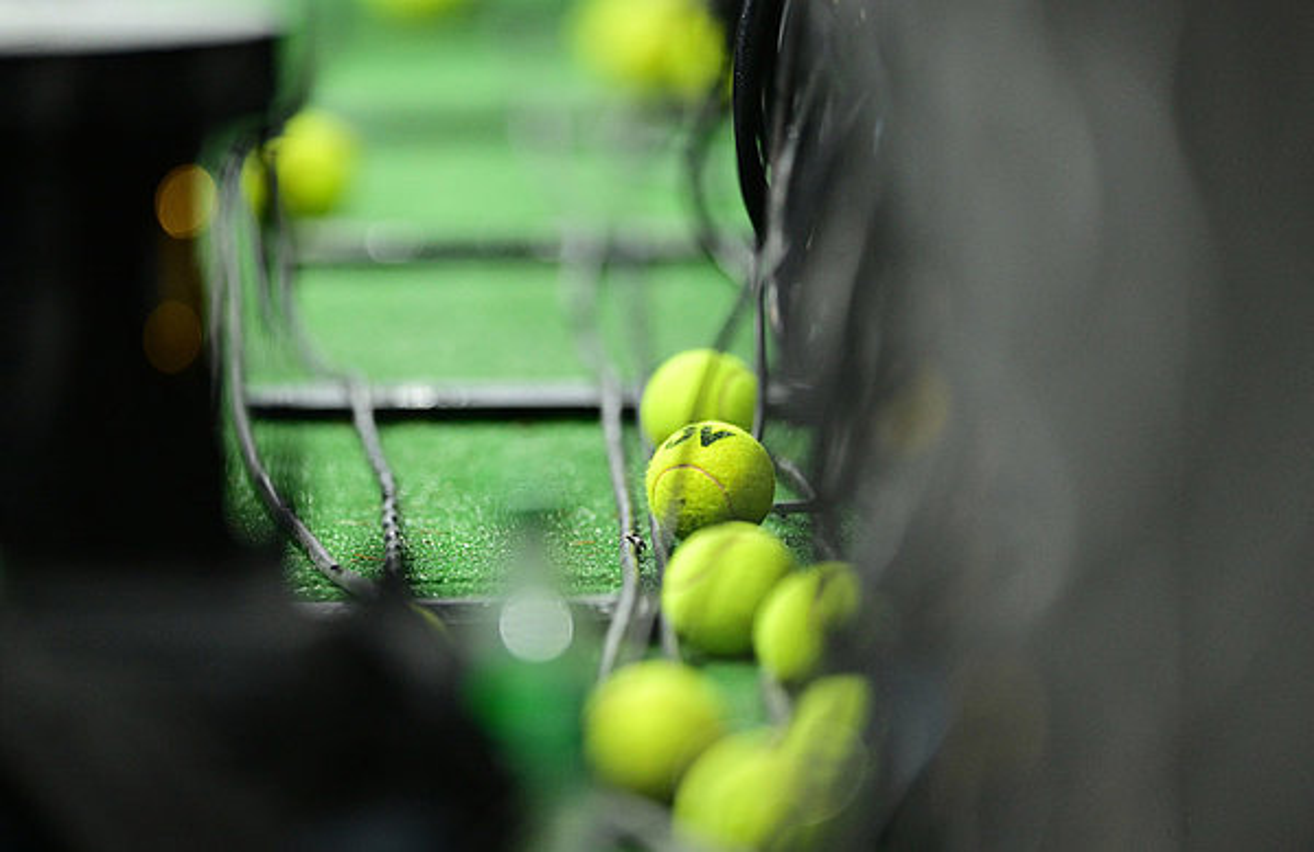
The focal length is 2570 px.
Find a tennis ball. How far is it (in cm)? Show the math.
Location: (651, 726)
Opposite edges: (594, 769), (708, 682)
Apparent span = √((708 - 594)² + (769 - 682)²) = 143 px
True span ≈ 6.6 cm
Depth = focal length × true span / apparent span = 2570 × 6.6 / 143 = 118.6 cm
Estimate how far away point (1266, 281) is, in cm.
96.2
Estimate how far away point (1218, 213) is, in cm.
96.3
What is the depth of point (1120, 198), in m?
0.967
